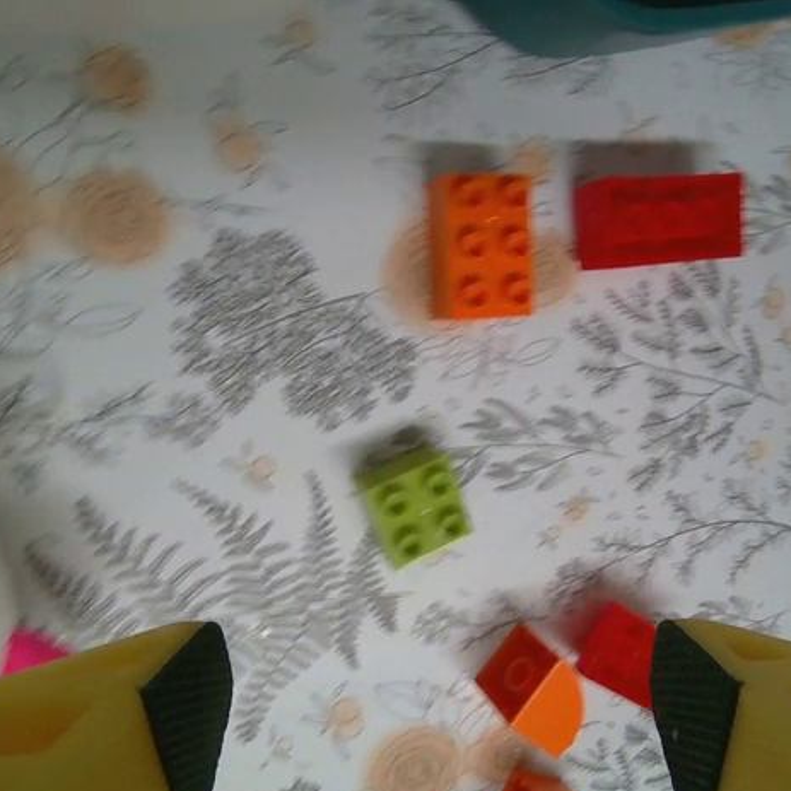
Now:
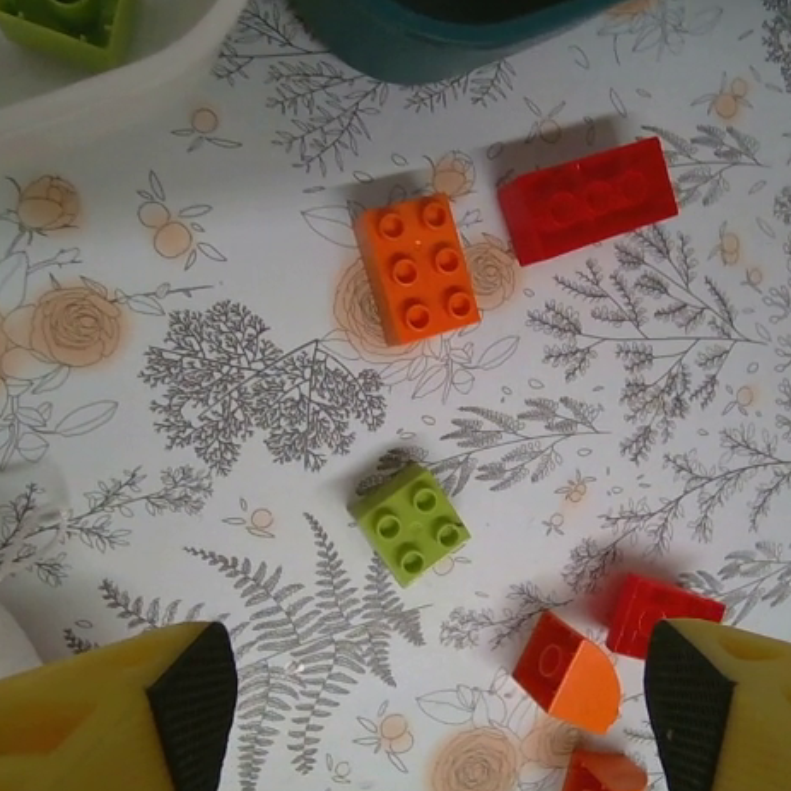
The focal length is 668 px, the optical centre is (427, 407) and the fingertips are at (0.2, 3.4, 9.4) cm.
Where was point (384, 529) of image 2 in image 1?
[392, 506]
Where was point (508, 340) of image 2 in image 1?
[548, 341]
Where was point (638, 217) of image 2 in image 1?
[701, 249]
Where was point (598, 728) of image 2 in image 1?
[555, 748]
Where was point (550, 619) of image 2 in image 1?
[525, 632]
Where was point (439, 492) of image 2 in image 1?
[454, 480]
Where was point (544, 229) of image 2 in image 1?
[612, 238]
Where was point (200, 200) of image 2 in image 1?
[277, 117]
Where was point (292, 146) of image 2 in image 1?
[385, 86]
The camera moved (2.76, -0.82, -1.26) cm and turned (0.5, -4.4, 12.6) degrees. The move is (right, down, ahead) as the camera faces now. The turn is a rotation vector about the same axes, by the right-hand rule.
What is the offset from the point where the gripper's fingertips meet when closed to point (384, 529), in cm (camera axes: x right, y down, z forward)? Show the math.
In image 1: (392, 506)
Lens distortion: small
Corrected for the turn = (392, 506) rotated by (-0.5, 4.4, -12.6) degrees = (466, 512)
Shift in x = 466 - 384 = 82 px
Pixels from centre = 466 - 427 = 39 px
Depth = (focal length * move right - pixels from centre * move ahead) / shift = (668 * 2.76 - 39 * (-1.26)) / 82 = (1843.68 - (-49.14)) / 82 = 1892.82 / 82 = 23.1 cm
Right of the camera = (x - centre x) * depth / focal length = (384 - 427) * 23.1 / 668 = -1.5 cm
Down from the camera = (y - centre y) * depth / focal length = (529 - 407) * 23.1 / 668 = 4.2 cm
Offset = (right, down, depth) - fingertips = (-1.5, 4.2, 23.1) - (0.2, 3.4, 9.4) = (-1.7, 0.8, 13.7) cm
Between the fingers? no
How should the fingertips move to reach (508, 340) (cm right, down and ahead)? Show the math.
In image 1: (548, 341)
Lens distortion: small
Corrected for the turn = (548, 341) rotated by (-0.5, 4.4, -12.6) degrees = (584, 315)
Shift in x = 584 - 508 = 76 px
Pixels from centre = 584 - 427 = 157 px
Depth = (focal length * move right - pixels from centre * move ahead) / shift = (668 * 2.76 - 157 * (-1.26)) / 76 = (1843.68 - (-197.82)) / 76 = 2041.5 / 76 = 26.9 cm
Right of the camera = (x - centre x) * depth / focal length = (508 - 427) * 26.9 / 668 = 3.3 cm
Down from the camera = (y - centre y) * depth / focal length = (340 - 407) * 26.9 / 668 = -2.7 cm
Offset = (right, down, depth) - fingertips = (3.3, -2.7, 26.9) - (0.2, 3.4, 9.4) = (3.1, -6.1, 17.5) cm
Between the fingers? no
